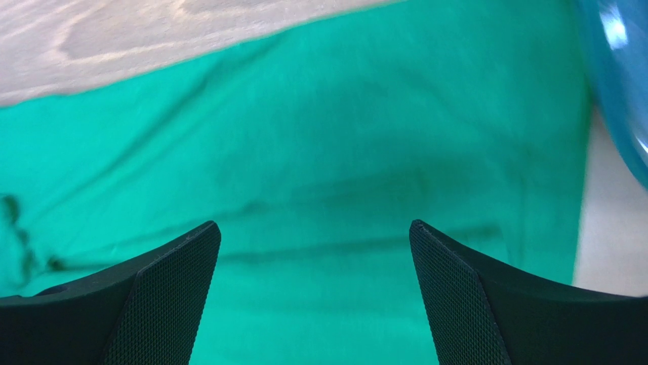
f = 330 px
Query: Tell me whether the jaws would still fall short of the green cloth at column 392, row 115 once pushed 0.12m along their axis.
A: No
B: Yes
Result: A
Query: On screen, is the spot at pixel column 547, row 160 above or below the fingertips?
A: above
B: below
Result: A
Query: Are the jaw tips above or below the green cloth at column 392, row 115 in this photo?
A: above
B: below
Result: B
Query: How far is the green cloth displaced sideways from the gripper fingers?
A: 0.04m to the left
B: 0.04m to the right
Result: B
